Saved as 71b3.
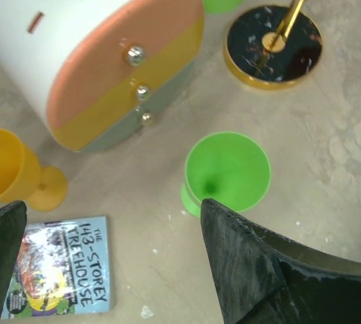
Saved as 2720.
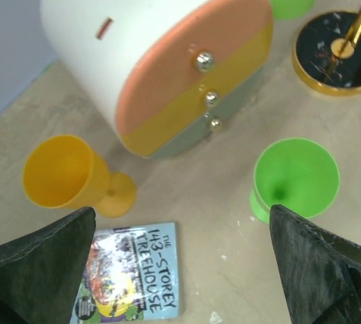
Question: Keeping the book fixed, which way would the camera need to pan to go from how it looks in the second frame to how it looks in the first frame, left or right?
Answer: right

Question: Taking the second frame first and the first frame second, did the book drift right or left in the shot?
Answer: left

